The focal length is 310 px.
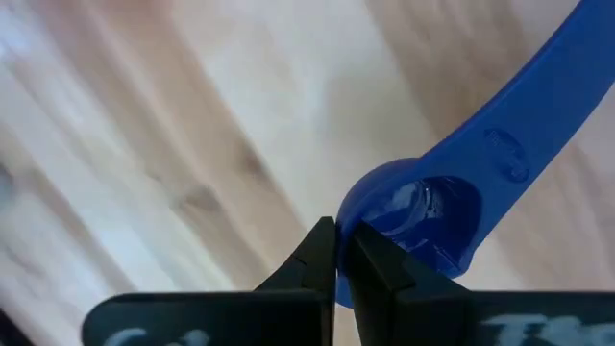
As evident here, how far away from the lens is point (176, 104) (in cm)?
18.3

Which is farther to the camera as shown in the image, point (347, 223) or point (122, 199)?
point (122, 199)

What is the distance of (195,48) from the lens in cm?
16.7

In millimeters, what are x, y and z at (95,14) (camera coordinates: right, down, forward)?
(-125, -94, 179)

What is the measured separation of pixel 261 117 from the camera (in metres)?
0.169

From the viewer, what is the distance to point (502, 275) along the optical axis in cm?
15.9

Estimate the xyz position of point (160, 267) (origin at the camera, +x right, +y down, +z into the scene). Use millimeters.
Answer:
(-116, 71, 240)

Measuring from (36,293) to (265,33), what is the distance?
0.362 metres

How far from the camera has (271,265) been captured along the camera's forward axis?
0.204 meters

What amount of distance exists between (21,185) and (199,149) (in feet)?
0.622

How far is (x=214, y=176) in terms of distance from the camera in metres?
0.193

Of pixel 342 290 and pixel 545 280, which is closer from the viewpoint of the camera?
pixel 342 290

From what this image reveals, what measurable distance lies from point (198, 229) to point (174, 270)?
5.1 centimetres

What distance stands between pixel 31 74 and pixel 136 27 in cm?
10.2

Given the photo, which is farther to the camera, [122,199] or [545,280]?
[122,199]

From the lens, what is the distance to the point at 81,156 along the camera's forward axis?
0.224 meters

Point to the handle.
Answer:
[538, 106]

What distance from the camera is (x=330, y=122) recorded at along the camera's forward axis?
0.521 ft
